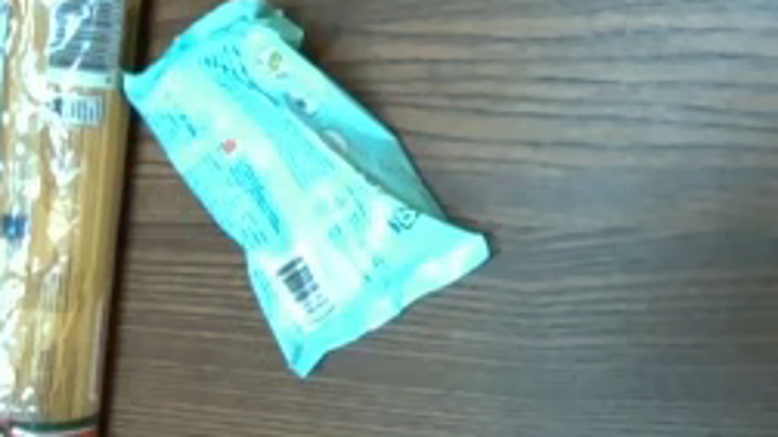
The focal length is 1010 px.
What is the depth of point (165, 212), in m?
0.40
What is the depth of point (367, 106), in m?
0.37
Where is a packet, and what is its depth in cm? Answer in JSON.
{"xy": [299, 178], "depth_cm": 35.3}
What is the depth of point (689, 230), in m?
0.34
